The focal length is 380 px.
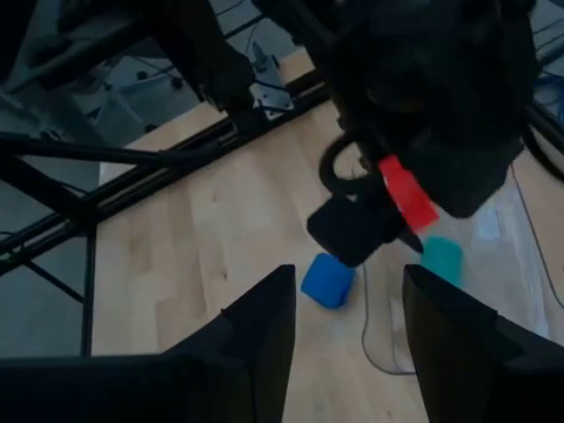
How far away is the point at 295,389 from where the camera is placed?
443 millimetres

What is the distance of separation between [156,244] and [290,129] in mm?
307

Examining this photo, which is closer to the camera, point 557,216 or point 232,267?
point 557,216

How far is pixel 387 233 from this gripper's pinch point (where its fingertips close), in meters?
0.18

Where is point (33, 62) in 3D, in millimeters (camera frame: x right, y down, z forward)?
(-605, -363, 968)

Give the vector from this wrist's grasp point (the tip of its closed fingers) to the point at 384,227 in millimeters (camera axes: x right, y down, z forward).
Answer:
(58, -7, 169)

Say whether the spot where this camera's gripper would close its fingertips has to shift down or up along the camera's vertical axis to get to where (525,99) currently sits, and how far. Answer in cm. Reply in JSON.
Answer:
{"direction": "up", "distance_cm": 7.6}

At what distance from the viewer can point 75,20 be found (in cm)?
97.1

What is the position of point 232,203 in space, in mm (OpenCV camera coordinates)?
(-82, -13, 644)

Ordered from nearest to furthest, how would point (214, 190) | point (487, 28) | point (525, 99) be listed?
point (487, 28), point (525, 99), point (214, 190)

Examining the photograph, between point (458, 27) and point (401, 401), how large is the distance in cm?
36.8

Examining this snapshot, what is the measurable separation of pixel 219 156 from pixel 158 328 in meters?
0.32

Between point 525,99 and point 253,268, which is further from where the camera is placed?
point 253,268

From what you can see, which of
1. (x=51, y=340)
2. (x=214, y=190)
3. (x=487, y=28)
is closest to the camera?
(x=487, y=28)

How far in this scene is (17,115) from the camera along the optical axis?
9.340 ft

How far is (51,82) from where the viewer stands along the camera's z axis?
0.97 metres

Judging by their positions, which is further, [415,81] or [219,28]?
[219,28]

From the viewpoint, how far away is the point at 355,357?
1.417 ft

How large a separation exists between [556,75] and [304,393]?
1.57 meters

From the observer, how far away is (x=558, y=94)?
133.0 cm

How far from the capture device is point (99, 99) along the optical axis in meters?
2.74

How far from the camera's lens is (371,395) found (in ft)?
1.33

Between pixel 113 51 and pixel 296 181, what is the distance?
0.65m

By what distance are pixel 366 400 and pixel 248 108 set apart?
0.48 metres

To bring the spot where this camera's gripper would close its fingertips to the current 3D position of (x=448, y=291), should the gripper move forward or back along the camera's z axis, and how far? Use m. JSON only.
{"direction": "back", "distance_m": 0.028}

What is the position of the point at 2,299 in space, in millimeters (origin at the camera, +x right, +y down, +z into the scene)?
(-1426, 449, 2040)

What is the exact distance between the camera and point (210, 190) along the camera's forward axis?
2.237 feet
